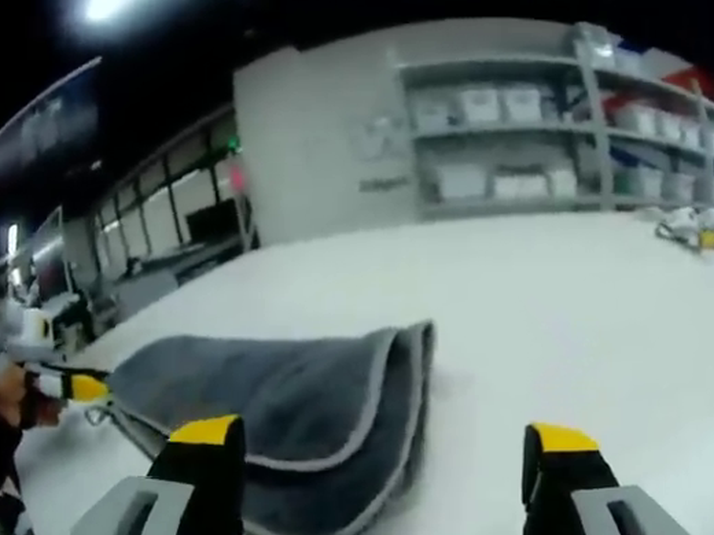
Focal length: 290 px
How much extra distance from the camera does point (192, 225) have compared with point (411, 129)?
1: 1.6 m
2: 0.8 m
1: 1.6 m
How much extra distance from the camera does point (268, 129) have compared with point (441, 81)?
1: 0.4 m
2: 0.6 m
2: 0.6 m
Determine whether point (591, 205) is positioned at a distance of less than 1 m from the camera.
1: Yes
2: No
2: No
Depth estimate for point (435, 159), please.
1: 5.4 m
2: 3.6 m
3: 2.5 m
3: 2.5 m
